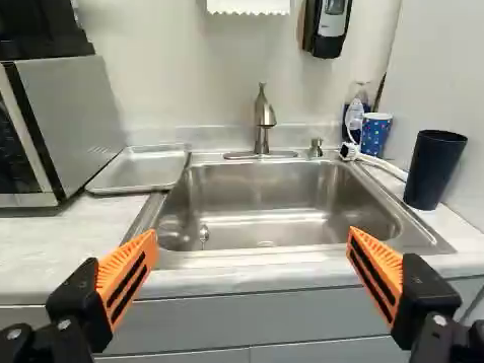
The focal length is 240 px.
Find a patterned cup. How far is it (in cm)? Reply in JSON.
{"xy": [374, 135], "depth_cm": 77.1}
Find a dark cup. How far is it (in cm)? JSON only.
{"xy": [434, 169], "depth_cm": 51.6}
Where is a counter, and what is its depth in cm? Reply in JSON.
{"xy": [27, 256], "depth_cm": 44.2}
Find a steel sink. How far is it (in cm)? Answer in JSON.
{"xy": [265, 215], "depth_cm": 85.7}
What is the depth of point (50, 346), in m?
0.099
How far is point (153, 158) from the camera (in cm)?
82.8
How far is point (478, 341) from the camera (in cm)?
9.7
